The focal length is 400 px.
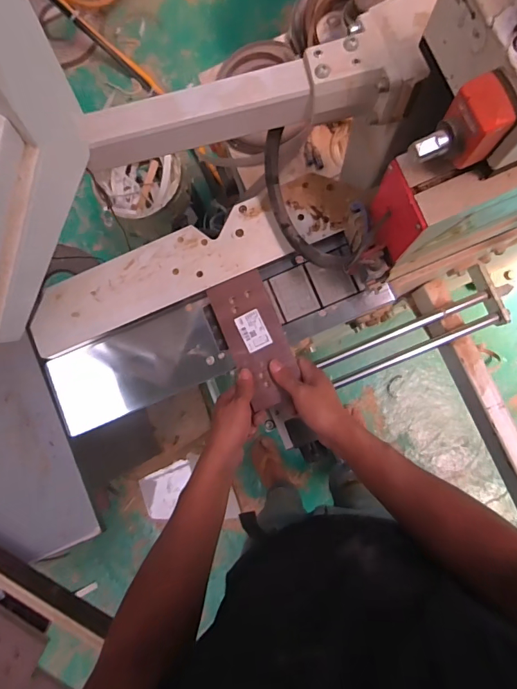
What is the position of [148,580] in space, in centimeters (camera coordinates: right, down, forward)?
(-12.2, 26.1, 44.3)

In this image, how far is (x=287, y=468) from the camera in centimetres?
153.1

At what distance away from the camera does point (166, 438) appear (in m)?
1.540

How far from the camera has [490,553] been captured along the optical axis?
39.9 cm

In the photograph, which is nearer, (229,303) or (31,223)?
(31,223)

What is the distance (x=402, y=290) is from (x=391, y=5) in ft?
1.605

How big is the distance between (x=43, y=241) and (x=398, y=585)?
1.490 ft

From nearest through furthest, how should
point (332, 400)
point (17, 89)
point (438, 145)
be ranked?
point (17, 89) → point (438, 145) → point (332, 400)

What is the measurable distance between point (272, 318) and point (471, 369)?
39.7 cm

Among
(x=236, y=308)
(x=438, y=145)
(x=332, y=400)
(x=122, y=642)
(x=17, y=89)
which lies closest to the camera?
(x=17, y=89)

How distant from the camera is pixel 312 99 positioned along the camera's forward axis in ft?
1.585

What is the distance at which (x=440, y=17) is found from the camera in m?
0.370

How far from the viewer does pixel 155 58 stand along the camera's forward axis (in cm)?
173.6

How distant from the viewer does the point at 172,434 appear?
60.70 inches

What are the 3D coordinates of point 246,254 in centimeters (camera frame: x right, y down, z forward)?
(-1.9, -14.6, 64.6)

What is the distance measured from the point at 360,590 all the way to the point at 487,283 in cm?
59.3

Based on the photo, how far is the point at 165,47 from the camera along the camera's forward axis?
5.620ft

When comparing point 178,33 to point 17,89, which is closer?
point 17,89

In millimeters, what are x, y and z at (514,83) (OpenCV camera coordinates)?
(205, -209, 321)

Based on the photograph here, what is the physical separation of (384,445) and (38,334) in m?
0.568

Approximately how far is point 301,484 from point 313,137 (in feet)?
3.794

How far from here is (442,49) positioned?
38.5 cm

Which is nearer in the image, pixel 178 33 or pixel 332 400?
pixel 332 400
